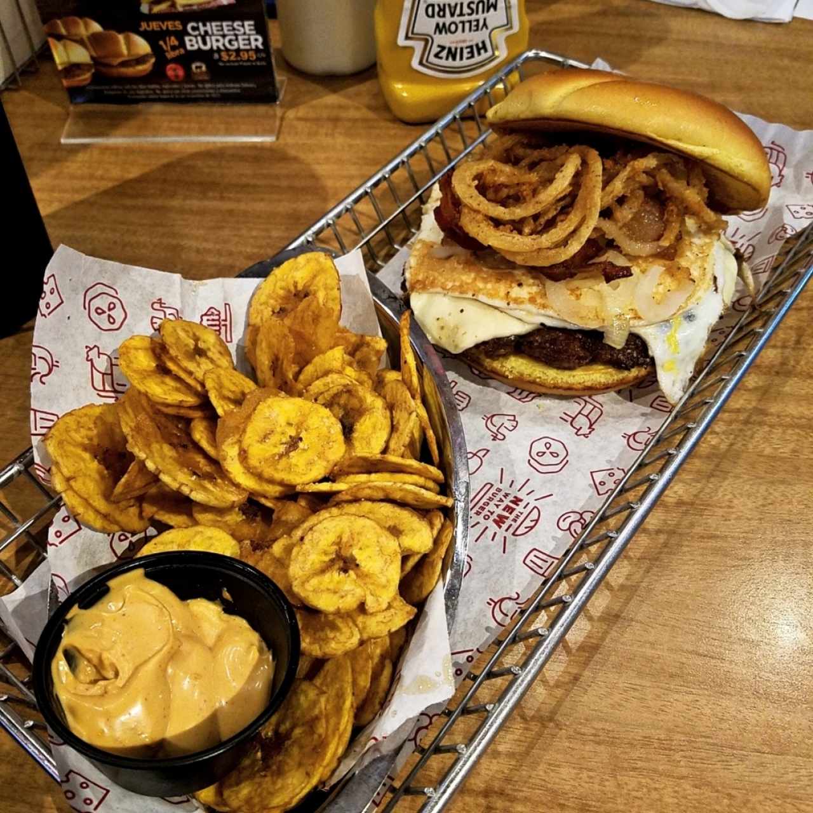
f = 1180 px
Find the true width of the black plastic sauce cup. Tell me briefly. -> Probably around 6.7 centimetres.
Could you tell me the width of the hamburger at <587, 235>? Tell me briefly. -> Probably around 12.0 centimetres.
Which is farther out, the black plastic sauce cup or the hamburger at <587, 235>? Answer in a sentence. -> That's the hamburger.
